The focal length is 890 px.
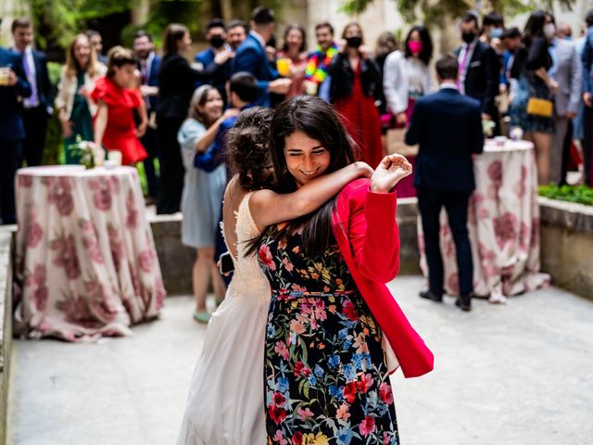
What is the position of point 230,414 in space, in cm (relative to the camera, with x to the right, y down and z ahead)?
(-22, 65, 300)

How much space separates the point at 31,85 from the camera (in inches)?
313

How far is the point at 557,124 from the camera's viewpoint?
8695 mm

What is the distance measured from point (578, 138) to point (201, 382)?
753cm

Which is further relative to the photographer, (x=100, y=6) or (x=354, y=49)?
(x=100, y=6)

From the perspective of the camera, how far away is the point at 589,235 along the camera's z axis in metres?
6.35

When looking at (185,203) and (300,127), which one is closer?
(300,127)

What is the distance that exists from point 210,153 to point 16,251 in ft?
5.56

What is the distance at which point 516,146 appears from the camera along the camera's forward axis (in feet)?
22.2

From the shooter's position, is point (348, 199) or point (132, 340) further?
point (132, 340)

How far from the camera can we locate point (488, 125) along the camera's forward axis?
23.1 feet

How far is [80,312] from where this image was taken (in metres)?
6.04

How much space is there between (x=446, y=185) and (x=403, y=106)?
2.29m

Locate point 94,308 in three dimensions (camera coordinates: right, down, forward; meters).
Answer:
(-1.36, 0.58, 5.99)

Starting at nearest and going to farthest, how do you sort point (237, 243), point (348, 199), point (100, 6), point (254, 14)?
1. point (348, 199)
2. point (237, 243)
3. point (254, 14)
4. point (100, 6)

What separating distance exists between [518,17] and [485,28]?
5324mm

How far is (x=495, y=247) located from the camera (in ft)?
21.8

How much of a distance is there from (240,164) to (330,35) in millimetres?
6238

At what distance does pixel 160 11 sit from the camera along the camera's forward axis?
55.2 feet

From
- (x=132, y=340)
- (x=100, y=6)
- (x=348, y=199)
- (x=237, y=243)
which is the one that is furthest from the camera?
(x=100, y=6)

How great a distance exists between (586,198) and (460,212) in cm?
105

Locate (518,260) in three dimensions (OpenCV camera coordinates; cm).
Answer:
(167, 28, 670)

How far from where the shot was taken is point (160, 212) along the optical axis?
7797 millimetres
